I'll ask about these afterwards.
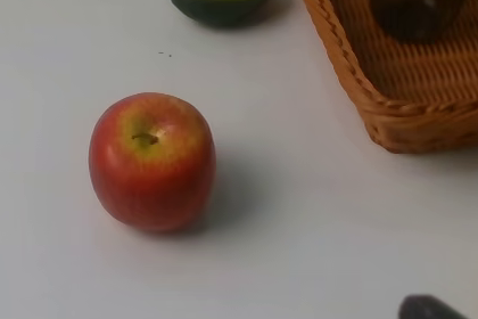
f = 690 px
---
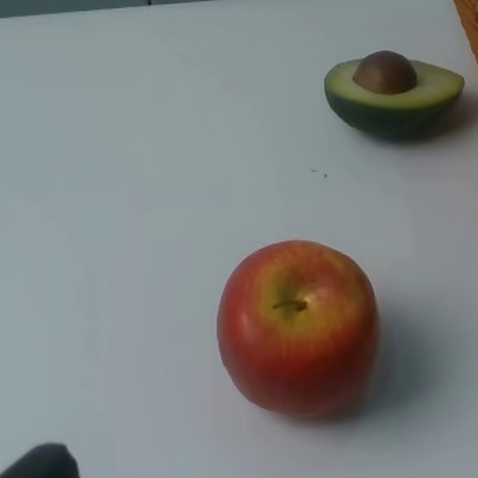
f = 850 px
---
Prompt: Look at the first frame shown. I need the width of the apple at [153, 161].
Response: 2.9 in

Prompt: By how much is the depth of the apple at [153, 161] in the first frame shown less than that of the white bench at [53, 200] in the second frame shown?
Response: 4.4 in

